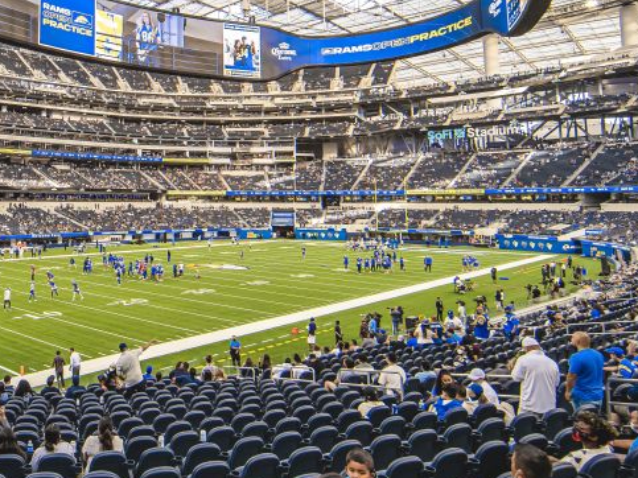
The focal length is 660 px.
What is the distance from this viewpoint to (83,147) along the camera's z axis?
7268 cm

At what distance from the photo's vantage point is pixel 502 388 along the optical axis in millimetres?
12762

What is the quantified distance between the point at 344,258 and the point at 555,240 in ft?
54.1

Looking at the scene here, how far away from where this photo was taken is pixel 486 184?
71.4m

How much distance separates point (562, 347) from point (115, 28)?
12.1 m

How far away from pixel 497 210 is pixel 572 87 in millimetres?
14500

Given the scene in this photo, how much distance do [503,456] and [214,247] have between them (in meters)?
51.6

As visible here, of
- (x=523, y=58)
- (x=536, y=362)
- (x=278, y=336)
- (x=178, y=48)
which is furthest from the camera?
(x=523, y=58)

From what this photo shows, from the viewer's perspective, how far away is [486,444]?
23.6ft

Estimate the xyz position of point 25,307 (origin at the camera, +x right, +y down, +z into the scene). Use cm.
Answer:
(-1242, 306, 2648)

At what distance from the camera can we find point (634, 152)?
65.4 metres

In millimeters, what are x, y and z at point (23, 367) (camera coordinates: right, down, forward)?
(-8231, 3695, 17525)

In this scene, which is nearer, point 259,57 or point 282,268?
point 259,57

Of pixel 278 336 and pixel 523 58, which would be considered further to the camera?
pixel 523 58

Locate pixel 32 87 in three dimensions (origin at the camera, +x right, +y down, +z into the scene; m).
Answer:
(-32.36, -16.95, 68.50)

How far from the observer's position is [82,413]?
1021cm

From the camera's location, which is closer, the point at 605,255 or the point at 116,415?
the point at 116,415

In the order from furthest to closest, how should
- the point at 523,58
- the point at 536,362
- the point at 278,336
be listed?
the point at 523,58 → the point at 278,336 → the point at 536,362

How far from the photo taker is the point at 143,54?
675 inches

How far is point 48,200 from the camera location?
2540 inches

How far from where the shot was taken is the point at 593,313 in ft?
69.1

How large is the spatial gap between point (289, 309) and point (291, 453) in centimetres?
2205

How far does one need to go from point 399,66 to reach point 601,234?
119 ft
